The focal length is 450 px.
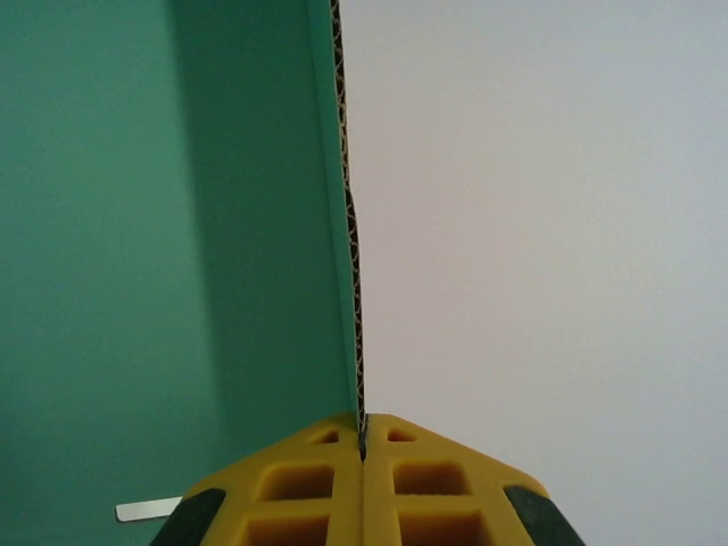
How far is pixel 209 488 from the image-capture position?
64 mm

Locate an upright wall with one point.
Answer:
[341, 171]

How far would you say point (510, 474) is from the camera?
0.219 ft

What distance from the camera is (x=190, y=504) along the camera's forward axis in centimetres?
6.0

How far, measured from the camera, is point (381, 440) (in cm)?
7.8

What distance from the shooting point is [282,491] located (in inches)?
2.85

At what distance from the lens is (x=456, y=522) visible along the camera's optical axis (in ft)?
0.197

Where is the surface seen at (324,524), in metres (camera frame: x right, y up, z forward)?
(-0.005, -0.033, 0.058)

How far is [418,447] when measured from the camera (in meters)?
0.076

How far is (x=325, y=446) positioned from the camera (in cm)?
7.6

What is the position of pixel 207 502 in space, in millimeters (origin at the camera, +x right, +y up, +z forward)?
(-22, -32, 61)
